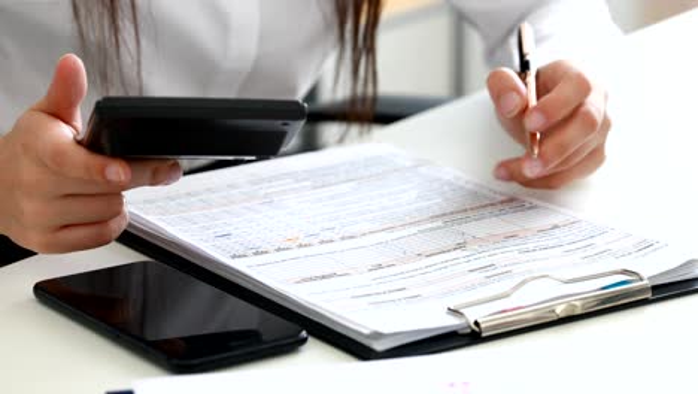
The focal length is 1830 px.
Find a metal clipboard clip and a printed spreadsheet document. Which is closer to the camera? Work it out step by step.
Metal clipboard clip: at (555, 303), depth ≈ 87.7 cm
Printed spreadsheet document: at (382, 239), depth ≈ 96.5 cm
Compare the depths: 87.7 < 96.5
Answer: metal clipboard clip
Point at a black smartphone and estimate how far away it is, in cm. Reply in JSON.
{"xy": [169, 315], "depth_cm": 86.8}
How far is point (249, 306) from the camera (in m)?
0.88
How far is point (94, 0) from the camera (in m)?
1.10
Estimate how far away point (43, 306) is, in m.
0.91
